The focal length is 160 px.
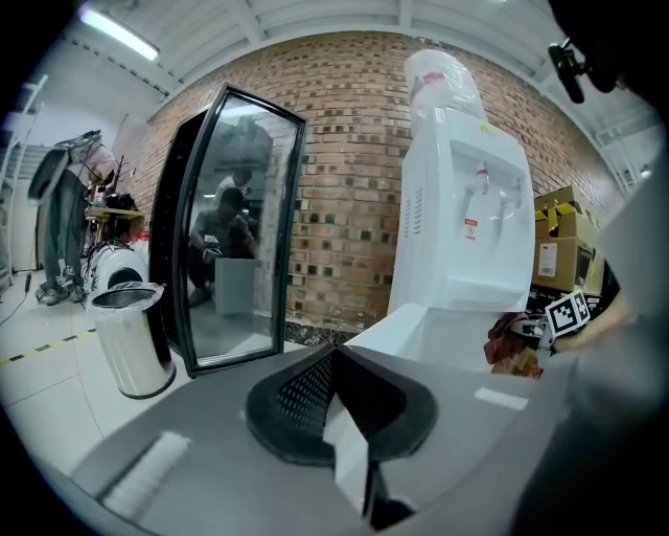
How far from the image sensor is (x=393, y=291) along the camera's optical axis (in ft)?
1.637

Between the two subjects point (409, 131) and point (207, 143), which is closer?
point (207, 143)

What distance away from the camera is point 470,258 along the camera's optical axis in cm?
26.8

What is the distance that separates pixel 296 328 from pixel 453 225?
0.745 m

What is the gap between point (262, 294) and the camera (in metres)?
0.566

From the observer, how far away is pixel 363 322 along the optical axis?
2.311 ft

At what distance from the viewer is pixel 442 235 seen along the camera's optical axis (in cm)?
25.0

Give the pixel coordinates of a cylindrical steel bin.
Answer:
(131, 336)

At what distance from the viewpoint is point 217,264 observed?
441 millimetres

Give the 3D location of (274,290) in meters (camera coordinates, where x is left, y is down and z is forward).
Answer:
(0.226, 0.091, 0.577)

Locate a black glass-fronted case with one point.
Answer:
[225, 231]

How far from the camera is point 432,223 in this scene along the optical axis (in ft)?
0.900

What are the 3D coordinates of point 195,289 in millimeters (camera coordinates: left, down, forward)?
(427, 71, 396)

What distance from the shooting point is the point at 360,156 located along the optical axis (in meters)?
0.647

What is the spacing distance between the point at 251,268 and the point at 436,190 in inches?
22.89

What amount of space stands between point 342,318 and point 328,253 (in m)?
0.310

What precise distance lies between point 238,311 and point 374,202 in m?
0.703

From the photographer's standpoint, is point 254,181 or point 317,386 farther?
point 254,181
